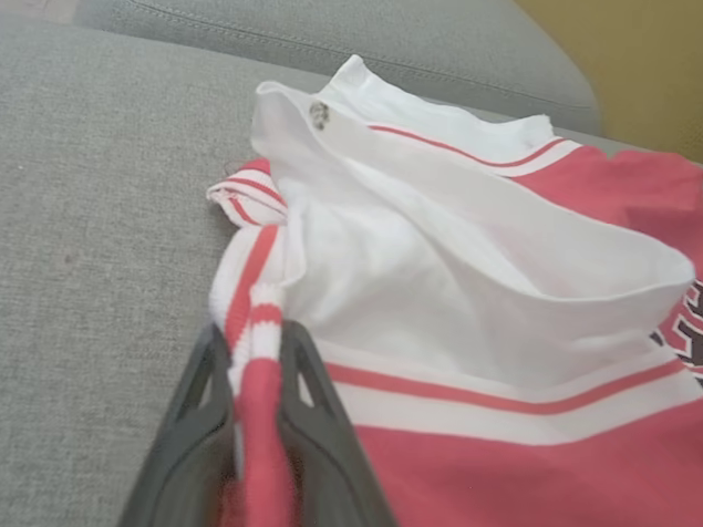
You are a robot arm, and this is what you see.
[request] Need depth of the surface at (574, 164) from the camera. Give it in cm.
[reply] 28.9 cm
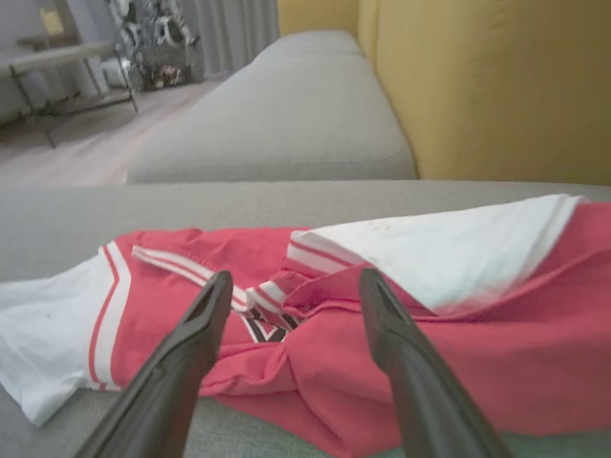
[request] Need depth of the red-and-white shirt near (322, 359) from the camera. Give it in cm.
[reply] 14.5 cm
